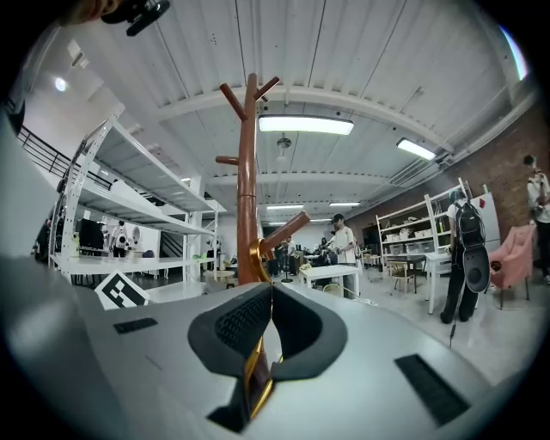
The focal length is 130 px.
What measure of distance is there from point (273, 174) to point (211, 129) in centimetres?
174.5

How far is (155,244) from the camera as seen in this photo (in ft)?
10.001

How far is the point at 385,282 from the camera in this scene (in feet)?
8.456

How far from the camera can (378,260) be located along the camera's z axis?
3.925 m

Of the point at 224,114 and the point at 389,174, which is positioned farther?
the point at 389,174

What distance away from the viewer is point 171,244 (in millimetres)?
3564

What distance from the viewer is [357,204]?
14.169 feet

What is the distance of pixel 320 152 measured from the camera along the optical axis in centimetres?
239.0

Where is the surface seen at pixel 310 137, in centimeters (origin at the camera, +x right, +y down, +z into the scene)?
(61.8, -139.3, 202.8)

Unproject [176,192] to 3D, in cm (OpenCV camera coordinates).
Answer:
(-131.4, -32.6, 147.2)

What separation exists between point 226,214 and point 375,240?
5.779 m

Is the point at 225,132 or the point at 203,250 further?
the point at 203,250

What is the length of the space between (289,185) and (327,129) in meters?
2.220

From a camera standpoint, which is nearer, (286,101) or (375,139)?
(286,101)

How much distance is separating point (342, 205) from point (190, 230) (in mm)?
4709

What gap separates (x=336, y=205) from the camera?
4500mm

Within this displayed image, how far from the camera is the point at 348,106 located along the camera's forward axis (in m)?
1.202

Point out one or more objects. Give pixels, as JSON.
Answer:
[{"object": "gold hanger", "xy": [256, 378]}]
